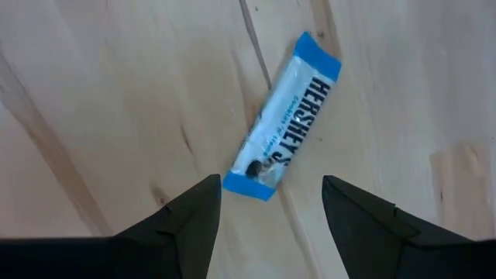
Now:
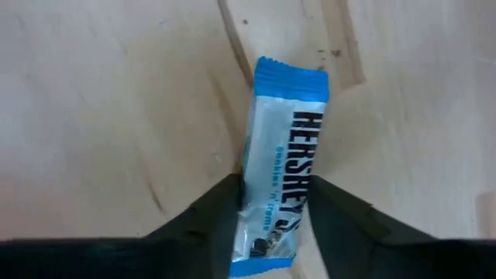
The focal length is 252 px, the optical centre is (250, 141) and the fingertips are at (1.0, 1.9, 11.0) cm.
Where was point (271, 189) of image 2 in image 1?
[280, 124]
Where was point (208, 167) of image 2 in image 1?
[227, 119]
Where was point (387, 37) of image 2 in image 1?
[356, 26]
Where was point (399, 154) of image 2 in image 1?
[368, 116]
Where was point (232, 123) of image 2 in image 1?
[245, 95]
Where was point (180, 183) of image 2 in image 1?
[206, 129]
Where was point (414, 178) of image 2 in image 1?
[380, 136]
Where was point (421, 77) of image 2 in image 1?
[383, 58]
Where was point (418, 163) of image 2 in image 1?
[382, 125]
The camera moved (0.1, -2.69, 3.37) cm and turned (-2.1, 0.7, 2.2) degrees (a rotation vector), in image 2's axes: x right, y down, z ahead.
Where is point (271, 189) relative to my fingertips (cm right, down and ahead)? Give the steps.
Match in image 1: (280, 124)
Lens distortion: small
With the camera's turn undone = (280, 124) rotated by (2.1, -0.7, -2.2) degrees = (276, 114)
Parallax in y = 114 - 189 = -75 px
Pixels from centre = 114 - 141 = -27 px
Depth = (focal length * move down - pixels from centre * move ahead) / parallax = (252 * (-2.69) - (-27) * 3.37) / (-75) = (-677.88 - (-90.99)) / (-75) = -586.89 / (-75) = 7.8 cm
Right of the camera = (x - centre x) * depth / focal length = (271 - 250) * 7.8 / 252 = 0.6 cm
Down from the camera = (y - centre y) * depth / focal length = (189 - 141) * 7.8 / 252 = 1.5 cm
From the fingertips = (right, down, depth) - fingertips = (0.6, 1.5, 7.8) - (1.0, 1.9, 11.0) = (-0.4, -0.4, -3.2) cm
Between the fingers? maybe
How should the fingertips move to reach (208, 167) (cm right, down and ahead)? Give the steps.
Match in image 1: (227, 119)
Lens distortion: small
With the camera's turn undone = (227, 119) rotated by (2.1, -0.7, -2.2) degrees = (223, 111)
Parallax in y = 111 - 167 = -56 px
Pixels from centre = 111 - 141 = -30 px
Depth = (focal length * move down - pixels from centre * move ahead) / parallax = (252 * (-2.69) - (-30) * 3.37) / (-56) = (-677.88 - (-101.1)) / (-56) = -576.78 / (-56) = 10.3 cm
Right of the camera = (x - centre x) * depth / focal length = (208 - 250) * 10.3 / 252 = -1.7 cm
Down from the camera = (y - centre y) * depth / focal length = (167 - 141) * 10.3 / 252 = 1.1 cm
From the fingertips = (right, down, depth) - fingertips = (-1.7, 1.1, 10.3) - (1.0, 1.9, 11.0) = (-2.7, -0.8, -0.7) cm
Between the fingers? maybe
